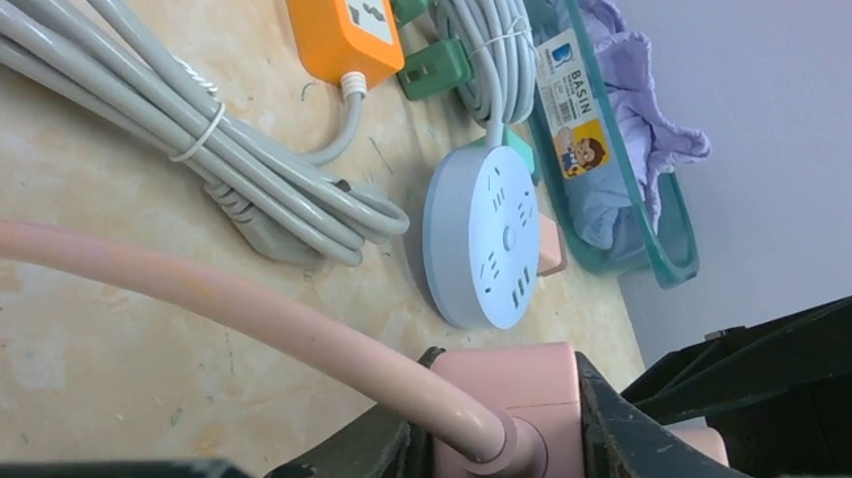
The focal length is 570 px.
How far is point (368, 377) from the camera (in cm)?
8.2
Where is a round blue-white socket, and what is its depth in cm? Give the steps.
Location: (479, 206)
Edge pixels: (481, 146), (481, 327)
Apparent size = 327 − 146 = 181 px
True size ≈ 10.0 cm
Distance from the camera = focal length × true size / apparent size = 570 × 10.0 / 181 = 31.5 cm
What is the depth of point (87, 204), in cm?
18.1
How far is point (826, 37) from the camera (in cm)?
62.3
